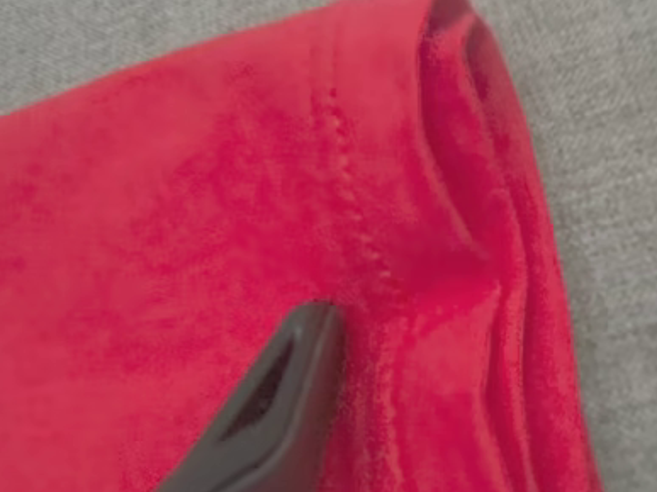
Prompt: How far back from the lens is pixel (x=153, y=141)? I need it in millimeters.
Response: 117 millimeters.

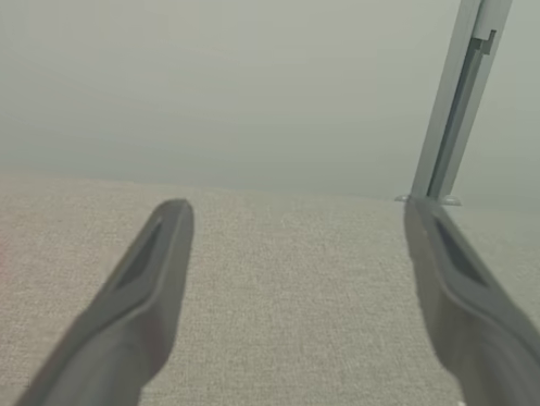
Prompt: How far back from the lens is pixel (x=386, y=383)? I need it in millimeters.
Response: 275 millimeters.

